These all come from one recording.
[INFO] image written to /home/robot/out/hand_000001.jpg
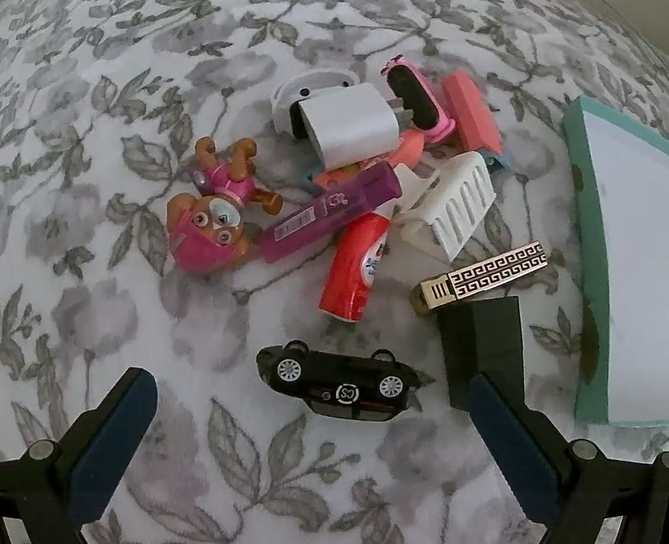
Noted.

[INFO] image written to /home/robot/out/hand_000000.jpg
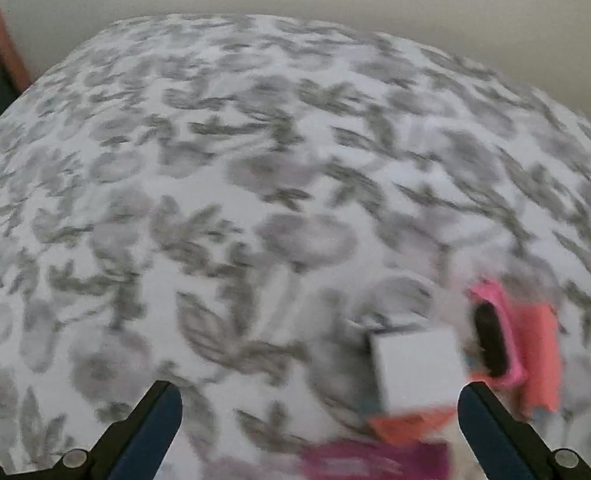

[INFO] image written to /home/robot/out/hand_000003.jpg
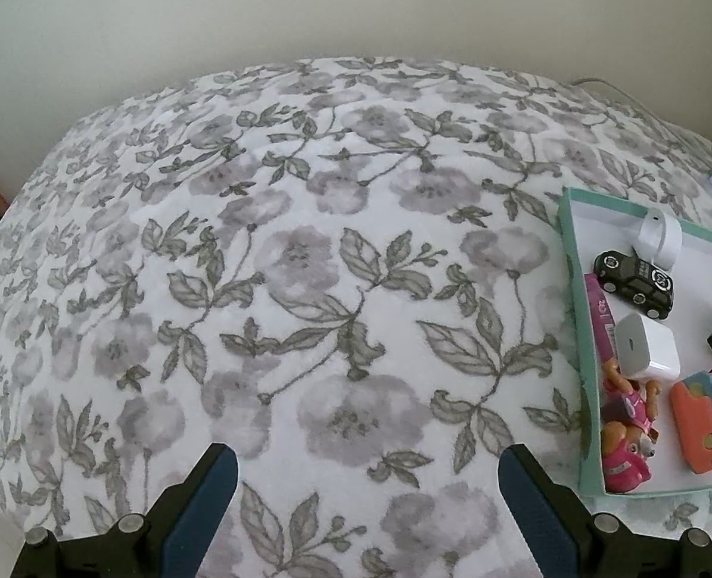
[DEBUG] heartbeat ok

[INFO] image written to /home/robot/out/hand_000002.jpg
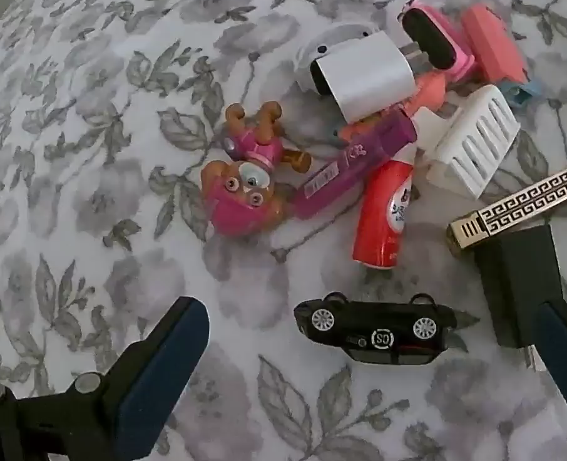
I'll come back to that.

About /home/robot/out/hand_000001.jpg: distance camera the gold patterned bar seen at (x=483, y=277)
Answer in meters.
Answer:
About 0.179 m from the camera.
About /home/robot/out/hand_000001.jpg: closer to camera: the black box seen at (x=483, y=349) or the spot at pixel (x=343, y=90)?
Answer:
The black box seen at (x=483, y=349) is closer to the camera.
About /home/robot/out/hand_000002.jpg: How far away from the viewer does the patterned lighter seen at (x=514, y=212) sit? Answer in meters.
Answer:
The depth is 0.162 m.
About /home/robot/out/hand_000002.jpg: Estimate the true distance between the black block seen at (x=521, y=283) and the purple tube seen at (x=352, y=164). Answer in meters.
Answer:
Looks like 0.095 m.
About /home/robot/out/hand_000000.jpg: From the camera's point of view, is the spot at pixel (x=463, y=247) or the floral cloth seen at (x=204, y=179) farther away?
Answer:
The floral cloth seen at (x=204, y=179), it's more distant.
